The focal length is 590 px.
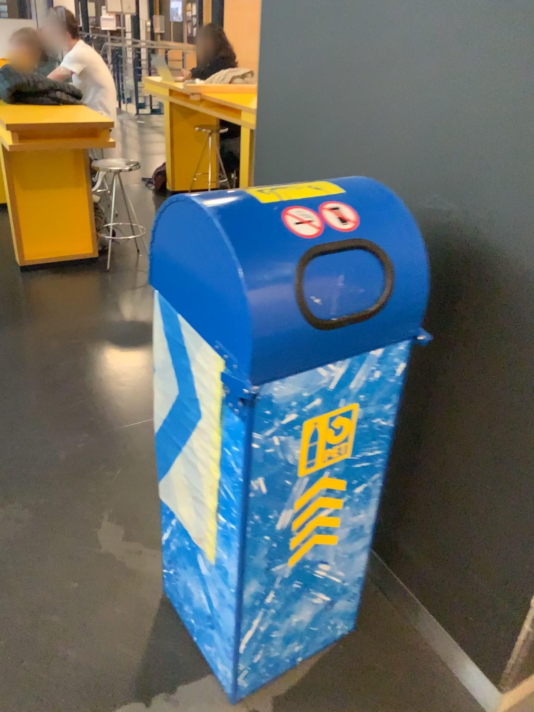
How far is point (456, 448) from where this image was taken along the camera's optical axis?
1.27 m

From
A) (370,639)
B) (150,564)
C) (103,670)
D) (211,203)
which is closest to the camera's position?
(211,203)

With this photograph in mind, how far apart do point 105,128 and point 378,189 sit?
2279 mm

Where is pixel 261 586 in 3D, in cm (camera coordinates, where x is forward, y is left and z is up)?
(116, 1, -47)

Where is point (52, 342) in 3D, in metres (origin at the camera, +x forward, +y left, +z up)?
(2.74, 0.99, 0.03)

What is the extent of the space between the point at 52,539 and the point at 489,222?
1.43m

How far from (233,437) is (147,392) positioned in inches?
56.6

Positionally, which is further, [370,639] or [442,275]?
[370,639]

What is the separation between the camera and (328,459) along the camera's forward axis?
1.12 m

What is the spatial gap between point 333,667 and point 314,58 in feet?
4.82

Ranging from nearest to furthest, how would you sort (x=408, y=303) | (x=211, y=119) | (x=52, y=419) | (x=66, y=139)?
(x=408, y=303), (x=52, y=419), (x=66, y=139), (x=211, y=119)

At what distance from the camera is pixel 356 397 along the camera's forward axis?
1.06 metres

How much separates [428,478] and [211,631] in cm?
61

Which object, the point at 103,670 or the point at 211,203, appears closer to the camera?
the point at 211,203

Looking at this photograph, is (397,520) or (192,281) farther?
(397,520)

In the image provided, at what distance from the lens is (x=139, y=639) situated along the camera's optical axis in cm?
144

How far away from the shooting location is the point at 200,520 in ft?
4.06

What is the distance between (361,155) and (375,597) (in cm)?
114

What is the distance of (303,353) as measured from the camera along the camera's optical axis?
0.94 meters

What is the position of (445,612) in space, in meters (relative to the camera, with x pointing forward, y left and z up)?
(1.41, -0.43, -0.63)

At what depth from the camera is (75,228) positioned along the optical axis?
11.8 ft

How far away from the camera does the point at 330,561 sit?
1.26 metres

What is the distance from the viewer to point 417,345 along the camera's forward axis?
1090mm
